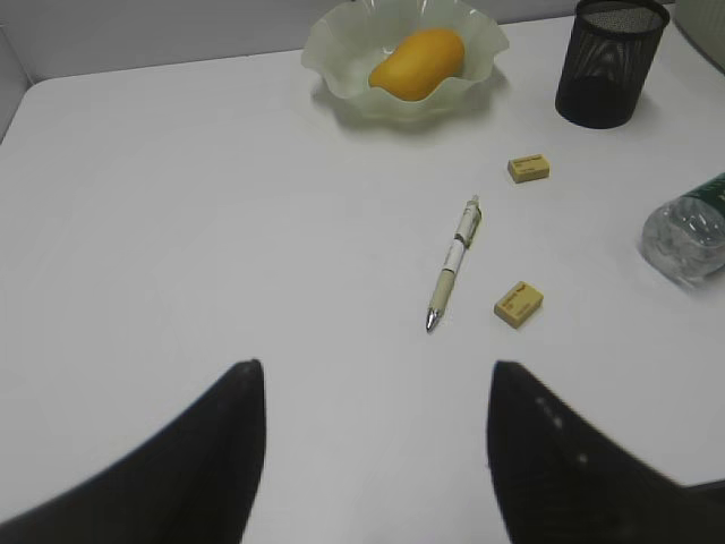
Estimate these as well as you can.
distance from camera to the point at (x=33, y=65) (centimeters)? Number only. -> 64.6
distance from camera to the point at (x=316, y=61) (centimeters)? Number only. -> 57.0
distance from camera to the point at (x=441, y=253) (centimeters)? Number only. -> 44.4
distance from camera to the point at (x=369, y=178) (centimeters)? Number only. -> 50.8
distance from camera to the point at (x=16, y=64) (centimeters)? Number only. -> 63.4
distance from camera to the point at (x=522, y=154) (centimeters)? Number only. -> 52.4
